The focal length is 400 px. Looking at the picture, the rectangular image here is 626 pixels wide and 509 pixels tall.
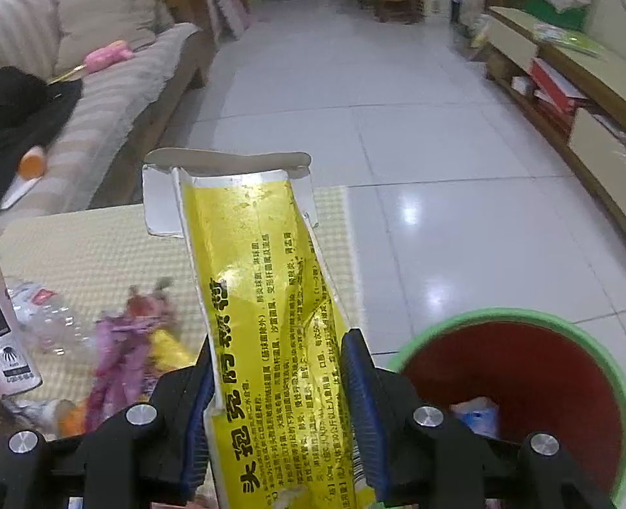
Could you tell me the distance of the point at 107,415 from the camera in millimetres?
247

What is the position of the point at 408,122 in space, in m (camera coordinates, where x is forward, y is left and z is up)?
(1.535, -0.396, 0.532)

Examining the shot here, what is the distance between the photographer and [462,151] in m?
1.38

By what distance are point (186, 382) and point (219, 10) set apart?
308.2 cm

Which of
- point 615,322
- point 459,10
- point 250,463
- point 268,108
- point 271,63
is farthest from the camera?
point 459,10

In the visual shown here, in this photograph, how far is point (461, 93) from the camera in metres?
1.74

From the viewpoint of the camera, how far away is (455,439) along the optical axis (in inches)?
2.83

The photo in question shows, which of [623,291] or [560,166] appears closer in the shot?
[623,291]

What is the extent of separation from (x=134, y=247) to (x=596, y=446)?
560mm

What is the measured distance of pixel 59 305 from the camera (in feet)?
1.14

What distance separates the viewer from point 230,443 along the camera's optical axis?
0.08 m

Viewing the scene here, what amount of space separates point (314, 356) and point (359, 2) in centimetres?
413.8

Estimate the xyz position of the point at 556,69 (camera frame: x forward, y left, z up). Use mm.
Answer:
(1197, -950, 693)

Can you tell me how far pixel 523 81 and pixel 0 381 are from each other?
1.91 meters

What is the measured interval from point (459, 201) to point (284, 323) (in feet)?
3.90

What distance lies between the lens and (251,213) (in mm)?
107

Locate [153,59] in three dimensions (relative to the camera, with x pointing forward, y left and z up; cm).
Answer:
(129.6, 59.5, 74.2)

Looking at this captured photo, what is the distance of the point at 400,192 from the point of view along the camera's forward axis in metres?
1.22

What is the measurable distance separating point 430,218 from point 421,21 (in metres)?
2.44

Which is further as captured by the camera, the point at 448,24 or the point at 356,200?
the point at 448,24

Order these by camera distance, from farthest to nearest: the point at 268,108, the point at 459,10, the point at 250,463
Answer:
the point at 459,10 > the point at 268,108 > the point at 250,463

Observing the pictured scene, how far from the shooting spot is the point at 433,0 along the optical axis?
2590mm

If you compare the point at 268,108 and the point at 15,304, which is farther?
the point at 268,108
